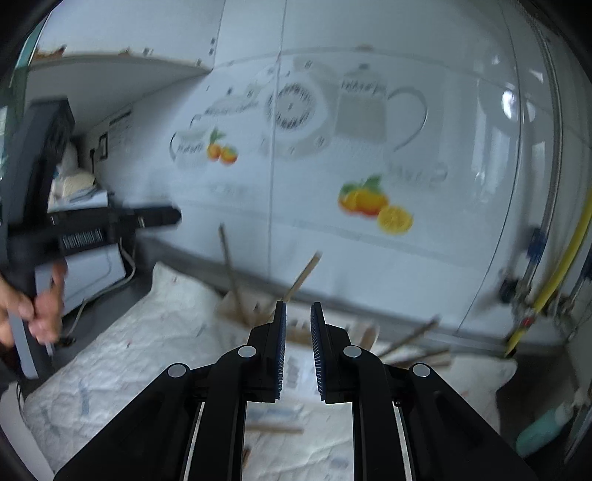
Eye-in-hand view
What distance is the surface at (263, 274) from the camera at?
38.6 centimeters
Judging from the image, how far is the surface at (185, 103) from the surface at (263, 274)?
34.5 centimeters
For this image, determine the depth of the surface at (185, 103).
30.9 centimeters
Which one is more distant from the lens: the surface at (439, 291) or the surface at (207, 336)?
the surface at (207, 336)
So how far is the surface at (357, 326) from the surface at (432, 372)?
21.4 centimeters
